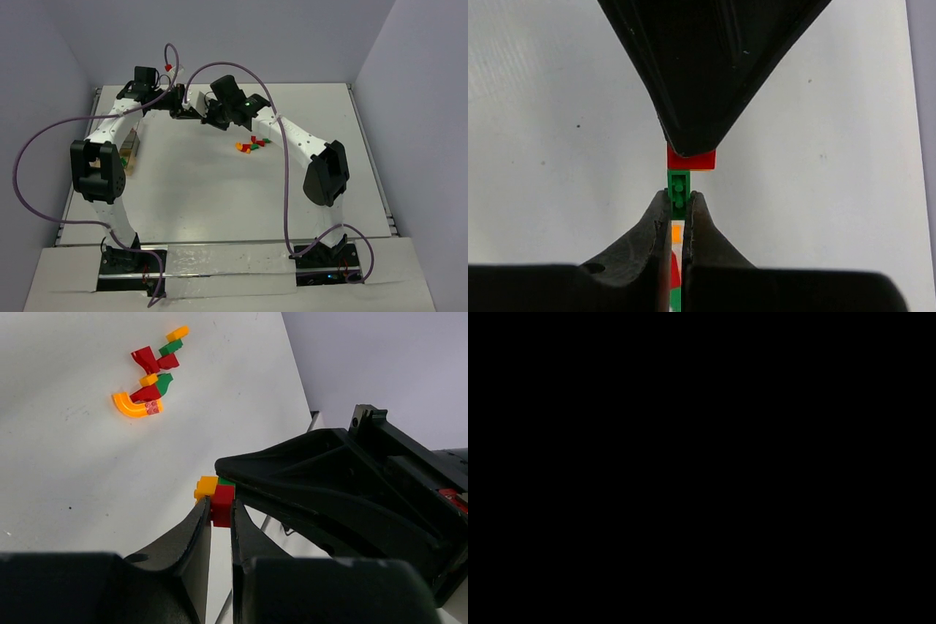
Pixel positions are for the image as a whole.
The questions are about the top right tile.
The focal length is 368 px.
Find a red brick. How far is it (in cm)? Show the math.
Position in the image: (692, 159)
Edges: (667, 157), (716, 159)
Apparent size = √((716 - 667)² + (159 - 157)²) = 49 px
Real size ≈ 1.6 cm
Distance from the camera = focal length · real size / apparent size = 368 · 1.6 / 49 = 12.0 cm
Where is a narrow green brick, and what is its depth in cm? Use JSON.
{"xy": [680, 193], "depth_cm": 13.3}
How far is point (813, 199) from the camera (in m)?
0.399
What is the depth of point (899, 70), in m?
0.418
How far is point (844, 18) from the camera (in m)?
0.383
